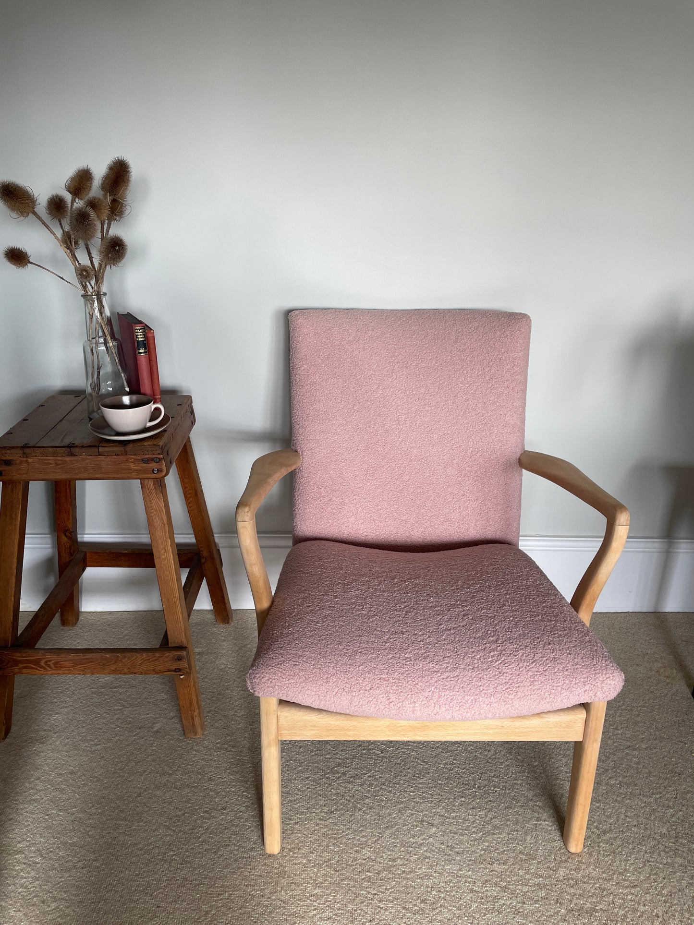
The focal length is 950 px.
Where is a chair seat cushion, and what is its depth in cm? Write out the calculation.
Location: (426, 634)
Endpoints: (264, 623), (606, 651)
Apparent size = sqrt((606 - 264)^2 + (651 - 623)^2) = 343 px
Real size ≈ 51.0 cm
Depth = focal length * real size / apparent size = 950 * 51.0 / 343 = 141.3 cm
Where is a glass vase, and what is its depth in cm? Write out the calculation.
Location: (101, 354)
Endpoints: (96, 292), (100, 413)
Apparent size = sqrt((100 - 96)^2 + (413 - 292)^2) = 121 px
Real size ≈ 21.3 cm
Depth = focal length * real size / apparent size = 950 * 21.3 / 121 = 167.2 cm
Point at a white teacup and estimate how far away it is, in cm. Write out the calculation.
Location: (130, 413)
Endpoints: (102, 413), (164, 413)
Apparent size = 164 - 102 = 62 px
Real size ≈ 10.6 cm
Depth = focal length * real size / apparent size = 950 * 10.6 / 62 = 162.4 cm
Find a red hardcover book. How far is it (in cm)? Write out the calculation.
Location: (129, 350)
Endpoints: (126, 312), (134, 394)
Apparent size = sqrt((134 - 126)^2 + (394 - 312)^2) = 82 px
Real size ≈ 15.1 cm
Depth = focal length * real size / apparent size = 950 * 15.1 / 82 = 174.9 cm
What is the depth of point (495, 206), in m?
1.813
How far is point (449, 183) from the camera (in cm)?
179.6
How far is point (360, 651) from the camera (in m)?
1.395
